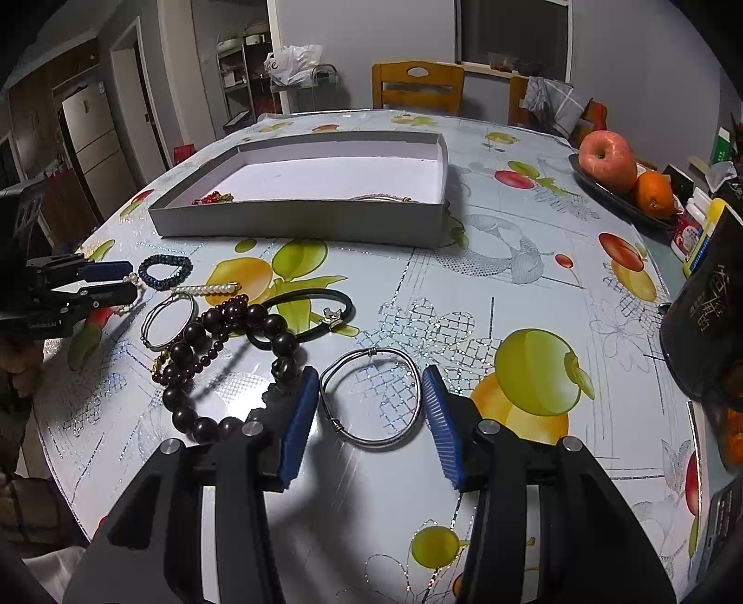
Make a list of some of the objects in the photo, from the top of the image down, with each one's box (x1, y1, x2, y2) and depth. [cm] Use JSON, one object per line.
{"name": "wooden chair", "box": [372, 61, 465, 115], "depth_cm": 85.7}
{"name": "gray cardboard box", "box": [149, 131, 448, 248], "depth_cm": 26.8}
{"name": "dark blue braided bracelet", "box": [138, 254, 193, 291], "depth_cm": 20.7}
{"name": "pearl hair clip", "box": [171, 282, 241, 296], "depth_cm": 18.0}
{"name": "black bead bracelet", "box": [152, 289, 352, 444], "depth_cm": 14.8}
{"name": "black hair tie", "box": [246, 289, 353, 350], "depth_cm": 15.9}
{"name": "silver bangle bracelet", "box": [319, 348, 422, 449], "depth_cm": 13.9}

